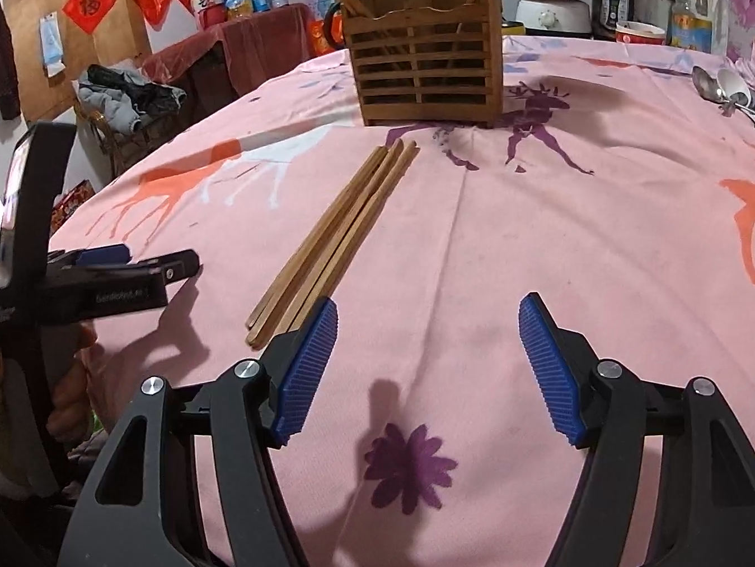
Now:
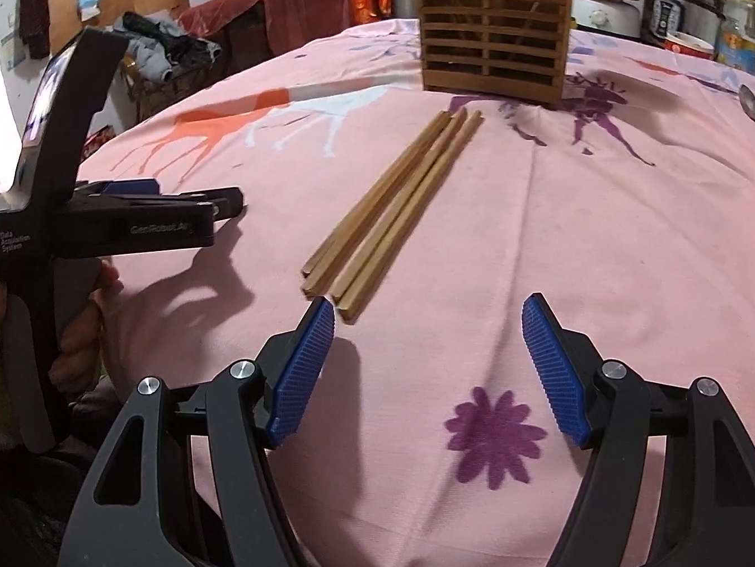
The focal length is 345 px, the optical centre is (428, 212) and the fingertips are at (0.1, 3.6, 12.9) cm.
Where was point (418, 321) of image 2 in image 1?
[344, 364]
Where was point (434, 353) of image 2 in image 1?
[359, 393]
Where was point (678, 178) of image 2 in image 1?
[618, 182]
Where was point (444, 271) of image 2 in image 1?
[368, 314]
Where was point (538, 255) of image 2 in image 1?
[459, 289]
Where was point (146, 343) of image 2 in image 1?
[127, 395]
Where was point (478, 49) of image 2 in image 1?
[410, 78]
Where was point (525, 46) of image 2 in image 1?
[455, 69]
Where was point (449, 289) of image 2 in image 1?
[372, 331]
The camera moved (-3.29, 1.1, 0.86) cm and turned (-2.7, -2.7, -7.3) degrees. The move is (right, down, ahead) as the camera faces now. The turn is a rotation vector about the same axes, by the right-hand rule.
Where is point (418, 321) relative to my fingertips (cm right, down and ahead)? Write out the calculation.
Match in image 1: (344, 364)
Lens distortion: too large to triangulate
Depth: about 12.8 cm
Right of the camera: about -0.4 cm
Down from the camera: about 4.2 cm
From the fingertips = (right, down, depth) - fingertips = (-0.4, 4.2, 12.8) - (0.1, 3.6, 12.9) = (-0.5, 0.6, -0.1) cm
Would the fingertips close on that exact spot? yes
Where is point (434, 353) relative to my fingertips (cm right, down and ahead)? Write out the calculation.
Match in image 1: (359, 393)
Lens distortion: too large to triangulate
Depth: about 11.6 cm
Right of the camera: about 0.2 cm
Down from the camera: about 5.0 cm
From the fingertips = (right, down, depth) - fingertips = (0.2, 5.0, 11.6) - (0.1, 3.6, 12.9) = (0.1, 1.4, -1.3) cm
Would the fingertips close on that exact spot? yes
